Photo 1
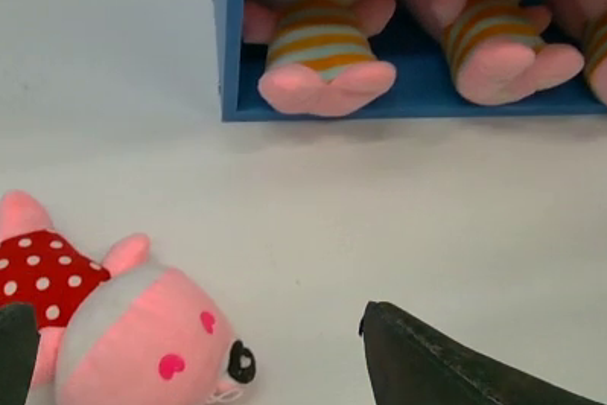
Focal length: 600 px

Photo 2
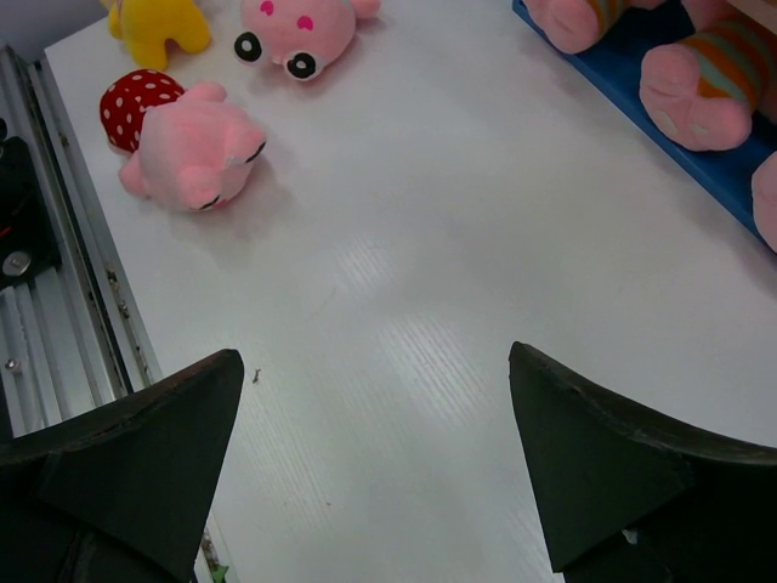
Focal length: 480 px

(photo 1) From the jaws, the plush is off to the left as seen in the photo.
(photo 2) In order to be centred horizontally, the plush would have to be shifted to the right.
